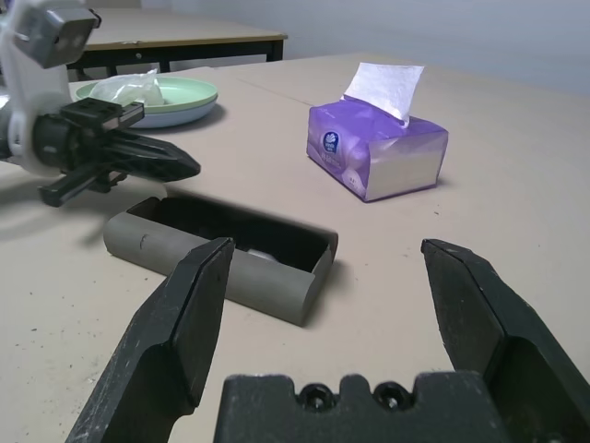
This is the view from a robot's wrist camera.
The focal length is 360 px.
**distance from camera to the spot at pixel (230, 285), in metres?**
0.23 metres

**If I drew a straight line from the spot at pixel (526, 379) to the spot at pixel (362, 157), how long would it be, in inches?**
11 inches

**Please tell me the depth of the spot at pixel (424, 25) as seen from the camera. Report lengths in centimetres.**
129 centimetres

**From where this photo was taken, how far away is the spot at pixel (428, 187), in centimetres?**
39 centimetres

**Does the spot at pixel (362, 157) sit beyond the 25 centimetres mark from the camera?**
yes

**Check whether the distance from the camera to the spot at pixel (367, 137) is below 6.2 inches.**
no

